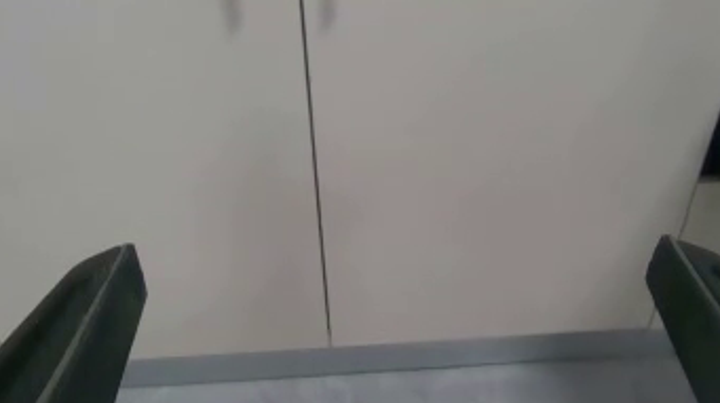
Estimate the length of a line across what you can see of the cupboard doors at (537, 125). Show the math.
Actual span ≈ 40.9 cm
Edges: (313, 125), (712, 125)
Span in pixels = 712 - 313 = 399 px
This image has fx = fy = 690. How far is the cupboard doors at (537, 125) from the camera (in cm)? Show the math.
Distance from the camera = focal length · actual span / span in pixels = 690 · 40.9 / 399 = 70.7 cm
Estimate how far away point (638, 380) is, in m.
0.979
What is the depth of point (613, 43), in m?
0.631
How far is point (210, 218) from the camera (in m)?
0.742
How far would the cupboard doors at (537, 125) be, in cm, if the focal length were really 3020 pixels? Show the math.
Distance from the camera = focal length · actual span / span in pixels = 3020 · 40.9 / 399 = 309.6 cm
